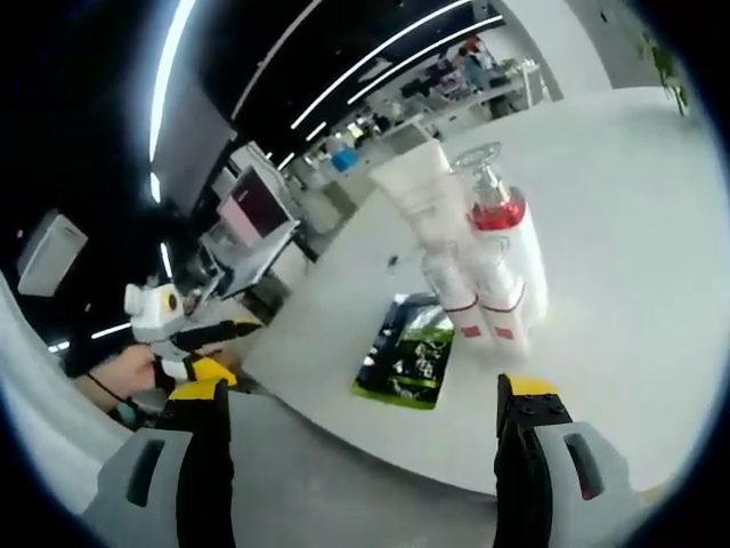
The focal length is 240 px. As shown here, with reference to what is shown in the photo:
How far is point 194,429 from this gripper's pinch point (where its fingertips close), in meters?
0.100

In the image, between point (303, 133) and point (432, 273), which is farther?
point (303, 133)

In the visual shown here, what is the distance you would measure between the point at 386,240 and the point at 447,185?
0.404 metres

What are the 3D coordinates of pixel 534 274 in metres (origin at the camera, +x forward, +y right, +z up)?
(0.149, 0.130, 0.000)

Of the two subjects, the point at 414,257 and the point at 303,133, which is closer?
the point at 414,257

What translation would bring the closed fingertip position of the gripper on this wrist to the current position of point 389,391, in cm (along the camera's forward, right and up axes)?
(11.6, 2.0, -7.3)

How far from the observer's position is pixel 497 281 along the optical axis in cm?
13.0

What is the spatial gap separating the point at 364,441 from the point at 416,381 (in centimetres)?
8.6

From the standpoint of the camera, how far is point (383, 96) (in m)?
3.634

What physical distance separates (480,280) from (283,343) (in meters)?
0.460

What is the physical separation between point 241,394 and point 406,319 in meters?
0.296

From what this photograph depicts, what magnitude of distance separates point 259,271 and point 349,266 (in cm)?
24.7

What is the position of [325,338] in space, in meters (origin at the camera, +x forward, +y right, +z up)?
(0.409, -0.063, -0.111)

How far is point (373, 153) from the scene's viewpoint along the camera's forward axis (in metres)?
2.551

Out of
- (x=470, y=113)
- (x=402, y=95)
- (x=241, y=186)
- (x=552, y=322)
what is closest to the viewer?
(x=552, y=322)

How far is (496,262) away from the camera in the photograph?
124 millimetres

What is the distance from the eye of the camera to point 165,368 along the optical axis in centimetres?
18.6

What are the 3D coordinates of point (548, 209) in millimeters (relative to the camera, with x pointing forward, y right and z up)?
(271, 277, 97)

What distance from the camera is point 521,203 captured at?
0.437 ft

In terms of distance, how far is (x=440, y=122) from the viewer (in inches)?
77.64

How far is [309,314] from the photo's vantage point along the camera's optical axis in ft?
1.712

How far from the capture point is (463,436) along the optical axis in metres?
0.157

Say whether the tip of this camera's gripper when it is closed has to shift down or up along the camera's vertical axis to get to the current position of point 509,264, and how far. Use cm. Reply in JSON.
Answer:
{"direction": "up", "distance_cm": 6.2}

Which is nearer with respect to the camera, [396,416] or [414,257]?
[396,416]

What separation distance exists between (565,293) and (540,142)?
19.56 inches

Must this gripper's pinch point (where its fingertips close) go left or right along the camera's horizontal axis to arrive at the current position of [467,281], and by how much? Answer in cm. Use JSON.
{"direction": "right", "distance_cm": 6.1}

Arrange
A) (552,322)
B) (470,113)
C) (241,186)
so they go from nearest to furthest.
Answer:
1. (552,322)
2. (241,186)
3. (470,113)
